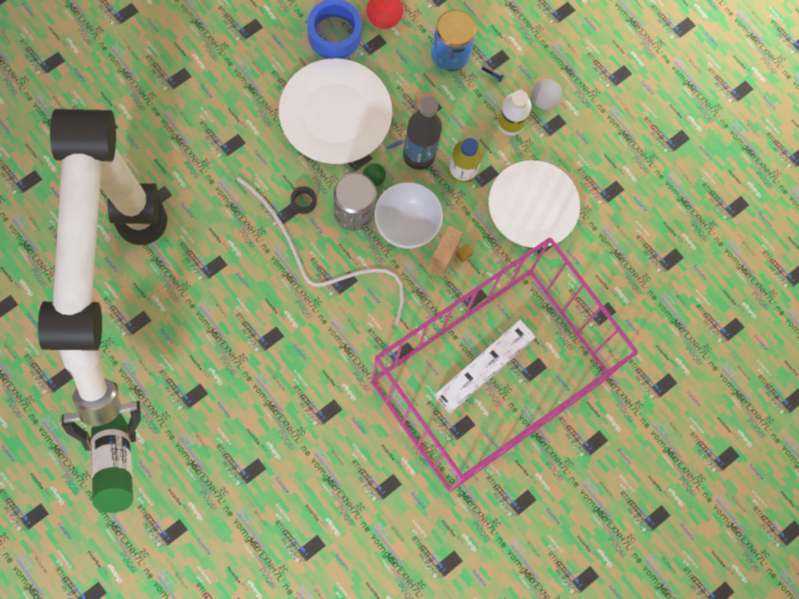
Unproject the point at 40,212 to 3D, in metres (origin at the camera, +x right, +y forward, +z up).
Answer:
(-0.641, 2.207, 0.156)

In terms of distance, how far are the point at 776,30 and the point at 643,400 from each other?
2.576 ft

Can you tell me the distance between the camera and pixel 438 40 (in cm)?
222.8

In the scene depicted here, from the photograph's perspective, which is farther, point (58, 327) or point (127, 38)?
point (127, 38)

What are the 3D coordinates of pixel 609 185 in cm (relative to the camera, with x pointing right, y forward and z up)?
(38.9, 228.3, 21.2)

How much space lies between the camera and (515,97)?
86.27 inches

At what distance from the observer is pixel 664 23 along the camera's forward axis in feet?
7.78

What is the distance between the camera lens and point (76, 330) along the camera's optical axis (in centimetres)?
171.4

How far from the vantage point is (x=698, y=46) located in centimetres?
236.4

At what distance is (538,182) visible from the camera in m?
2.27

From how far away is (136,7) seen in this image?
2.32 metres

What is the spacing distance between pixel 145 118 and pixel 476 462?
86.6 centimetres

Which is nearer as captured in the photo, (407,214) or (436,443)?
(436,443)

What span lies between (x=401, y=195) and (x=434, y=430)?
0.43m

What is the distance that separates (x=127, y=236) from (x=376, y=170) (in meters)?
0.46

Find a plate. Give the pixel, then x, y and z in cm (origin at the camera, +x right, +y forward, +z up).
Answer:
(335,111), at (-11.8, 228.4, 34.9)

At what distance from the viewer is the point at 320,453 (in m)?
2.13

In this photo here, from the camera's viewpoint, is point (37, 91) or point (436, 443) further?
point (37, 91)
